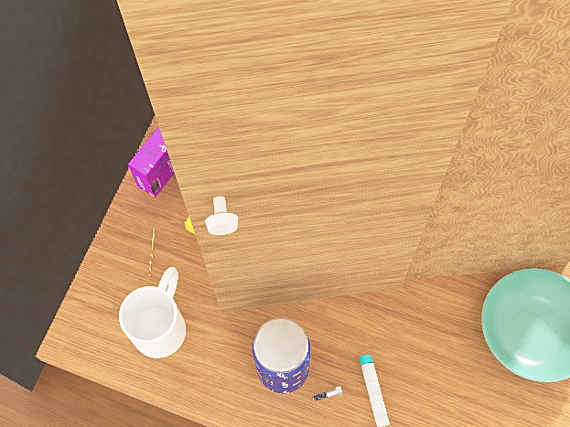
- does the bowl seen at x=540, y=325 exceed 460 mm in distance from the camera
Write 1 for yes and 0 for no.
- 1
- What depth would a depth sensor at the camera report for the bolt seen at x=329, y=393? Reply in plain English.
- Close to 969 mm.
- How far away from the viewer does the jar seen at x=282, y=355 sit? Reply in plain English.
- Maybe 870 mm.
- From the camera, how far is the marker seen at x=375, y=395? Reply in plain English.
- Roughly 963 mm from the viewpoint.
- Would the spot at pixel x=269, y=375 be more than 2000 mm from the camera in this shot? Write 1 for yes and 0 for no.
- 0
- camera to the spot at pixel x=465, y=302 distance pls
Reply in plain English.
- Approximately 1018 mm.
